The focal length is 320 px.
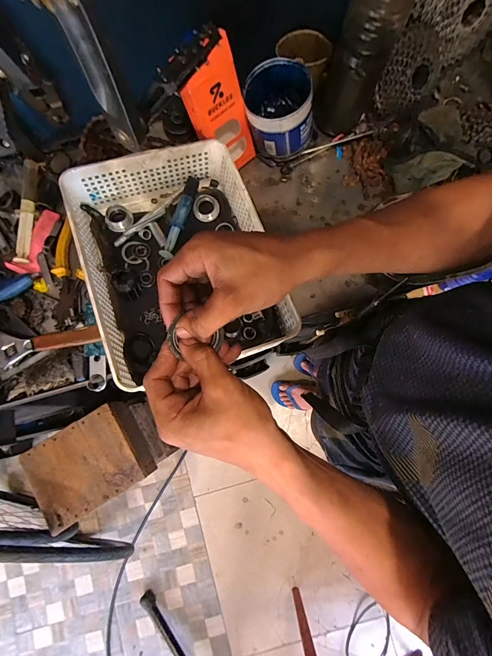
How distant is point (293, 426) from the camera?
130.5 centimetres

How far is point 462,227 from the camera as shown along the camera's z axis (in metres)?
0.294

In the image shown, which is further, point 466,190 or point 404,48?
point 404,48

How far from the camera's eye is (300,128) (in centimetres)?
48.9

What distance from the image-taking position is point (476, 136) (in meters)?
0.551

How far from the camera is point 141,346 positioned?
0.455 m

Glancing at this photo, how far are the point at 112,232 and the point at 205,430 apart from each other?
0.392m

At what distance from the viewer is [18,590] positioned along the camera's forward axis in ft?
4.080

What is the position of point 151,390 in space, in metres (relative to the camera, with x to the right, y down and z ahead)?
(-0.078, 0.051, 0.261)

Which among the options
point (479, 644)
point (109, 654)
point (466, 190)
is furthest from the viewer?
point (109, 654)

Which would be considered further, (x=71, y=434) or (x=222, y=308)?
(x=71, y=434)

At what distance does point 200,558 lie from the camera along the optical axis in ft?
4.093

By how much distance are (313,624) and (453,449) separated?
141.2cm

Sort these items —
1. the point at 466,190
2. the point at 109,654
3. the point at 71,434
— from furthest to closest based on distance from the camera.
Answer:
the point at 109,654
the point at 71,434
the point at 466,190

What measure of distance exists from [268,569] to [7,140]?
152.9 centimetres

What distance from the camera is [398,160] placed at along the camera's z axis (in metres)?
0.523

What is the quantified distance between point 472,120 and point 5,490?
184.5 centimetres

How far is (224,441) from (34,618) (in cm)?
164.0

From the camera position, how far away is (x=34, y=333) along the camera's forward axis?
520 mm

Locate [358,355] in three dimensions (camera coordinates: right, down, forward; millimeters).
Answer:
(154, 37, 433)

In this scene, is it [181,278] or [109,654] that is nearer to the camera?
[181,278]

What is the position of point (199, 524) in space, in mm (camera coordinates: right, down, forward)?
(-188, 796, 1286)

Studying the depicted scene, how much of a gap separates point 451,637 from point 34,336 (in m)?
0.600
